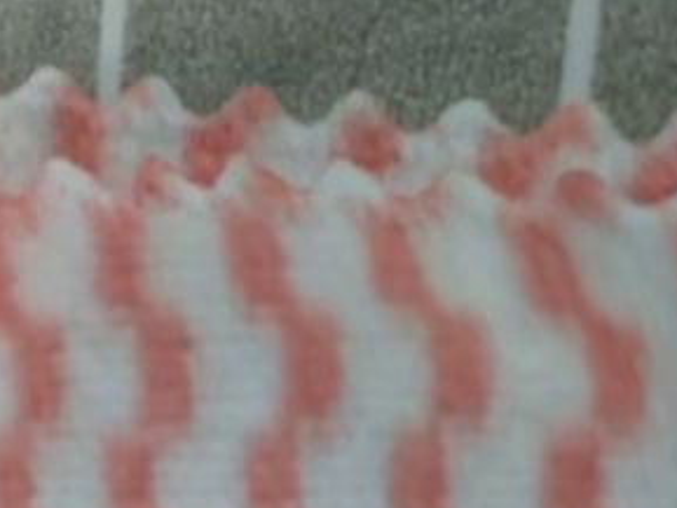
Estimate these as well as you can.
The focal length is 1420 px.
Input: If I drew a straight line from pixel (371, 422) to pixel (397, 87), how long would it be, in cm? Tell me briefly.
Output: The distance from pixel (371, 422) to pixel (397, 87) is 3.2 centimeters.
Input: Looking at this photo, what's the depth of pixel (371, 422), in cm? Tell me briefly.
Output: Relative to the camera, pixel (371, 422) sits at a depth of 13.6 centimeters.
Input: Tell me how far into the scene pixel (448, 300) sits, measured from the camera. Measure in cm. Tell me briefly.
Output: Pixel (448, 300) sits 13.3 centimeters from the camera.
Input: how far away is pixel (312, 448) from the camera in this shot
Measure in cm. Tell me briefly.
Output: The camera sees pixel (312, 448) at a depth of 13.8 centimeters.
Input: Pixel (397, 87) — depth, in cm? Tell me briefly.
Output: Seen from the camera, pixel (397, 87) lies at a depth of 13.6 centimeters.
